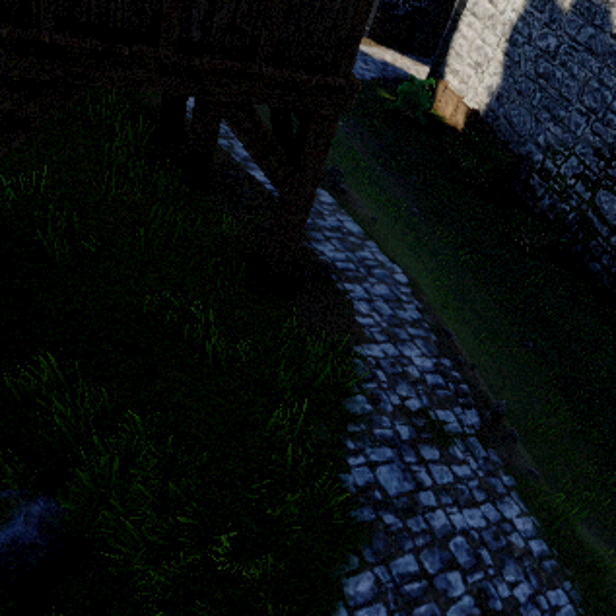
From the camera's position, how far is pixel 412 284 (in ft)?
36.5

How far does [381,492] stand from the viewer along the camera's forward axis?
6.85 m

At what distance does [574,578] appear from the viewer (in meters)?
7.21

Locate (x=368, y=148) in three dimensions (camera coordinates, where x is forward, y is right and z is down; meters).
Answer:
(20.89, 2.11, -4.91)

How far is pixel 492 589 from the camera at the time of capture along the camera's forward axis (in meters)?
6.52

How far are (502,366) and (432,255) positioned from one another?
421 centimetres

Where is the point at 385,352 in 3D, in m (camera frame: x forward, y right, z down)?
(8.91, 1.17, 0.68)

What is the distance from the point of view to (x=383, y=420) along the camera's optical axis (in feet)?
25.3

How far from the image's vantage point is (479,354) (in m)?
12.2

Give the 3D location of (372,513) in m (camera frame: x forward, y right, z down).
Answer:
(6.58, 0.73, 2.29)

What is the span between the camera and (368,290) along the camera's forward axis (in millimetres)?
10282

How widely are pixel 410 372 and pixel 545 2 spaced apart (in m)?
17.6

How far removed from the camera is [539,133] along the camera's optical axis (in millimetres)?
21627

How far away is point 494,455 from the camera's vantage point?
8.39 metres
